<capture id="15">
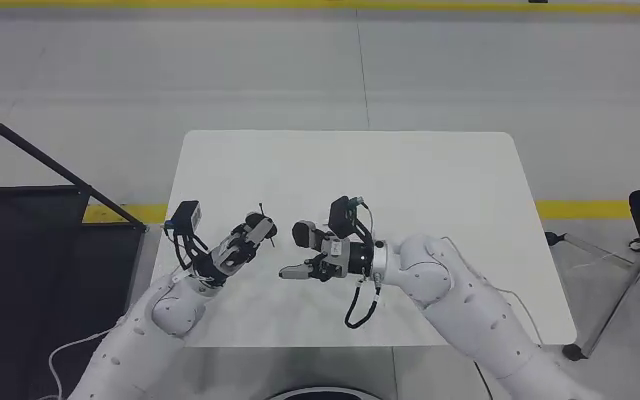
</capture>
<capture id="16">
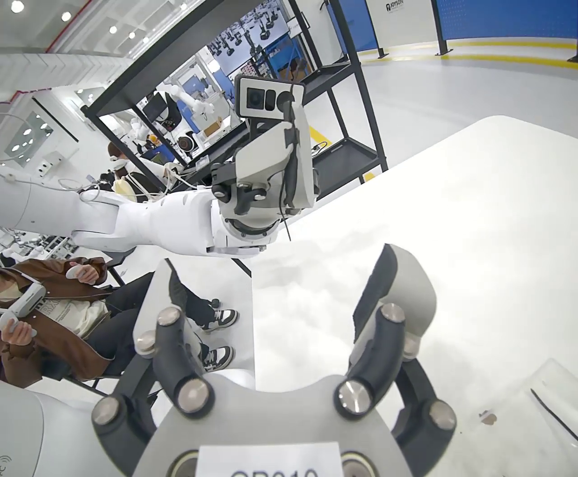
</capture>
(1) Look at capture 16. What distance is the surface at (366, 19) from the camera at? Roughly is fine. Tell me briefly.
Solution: The surface at (366, 19) lies at roughly 256 cm from the camera.
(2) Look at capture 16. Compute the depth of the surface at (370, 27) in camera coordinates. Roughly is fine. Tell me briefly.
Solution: The estimated depth of the surface at (370, 27) from the camera is 261 cm.
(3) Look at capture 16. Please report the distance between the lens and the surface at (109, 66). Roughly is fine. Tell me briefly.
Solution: The surface at (109, 66) sits 379 cm from the camera.
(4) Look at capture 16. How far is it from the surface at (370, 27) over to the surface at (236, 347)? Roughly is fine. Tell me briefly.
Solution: From the surface at (370, 27) to the surface at (236, 347) it is 393 cm.
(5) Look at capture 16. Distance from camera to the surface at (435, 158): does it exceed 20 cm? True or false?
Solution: True.
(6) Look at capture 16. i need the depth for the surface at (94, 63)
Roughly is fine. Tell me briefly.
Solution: The z-distance from the camera to the surface at (94, 63) is 353 cm.
